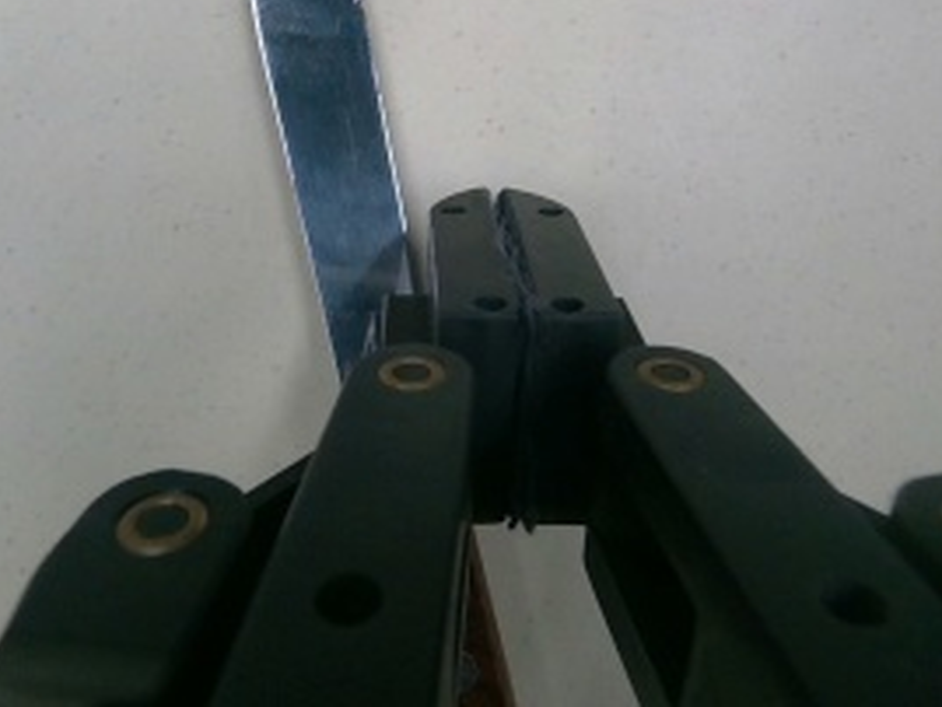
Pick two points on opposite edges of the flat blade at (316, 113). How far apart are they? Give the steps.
Real size ≈ 1.5 cm
Edges: (277, 122), (380, 101)
Size in pixels = sqrt((380 - 277)^2 + (122 - 101)^2) = 105 px
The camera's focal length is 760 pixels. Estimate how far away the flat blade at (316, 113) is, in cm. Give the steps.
Depth = focal length * real size / size in pixels = 760 * 1.5 / 105 = 10.9 cm
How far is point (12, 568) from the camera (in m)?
0.101
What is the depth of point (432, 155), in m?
0.111
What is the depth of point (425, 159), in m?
0.111
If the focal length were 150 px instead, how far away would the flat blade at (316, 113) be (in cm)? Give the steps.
Depth = focal length * real size / size in pixels = 150 * 1.5 / 105 = 2.1 cm
